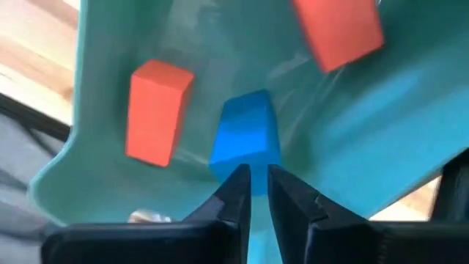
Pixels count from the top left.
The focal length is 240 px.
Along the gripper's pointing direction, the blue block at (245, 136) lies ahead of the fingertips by 17mm.
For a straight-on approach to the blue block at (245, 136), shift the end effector 7mm to the left and 11mm up.
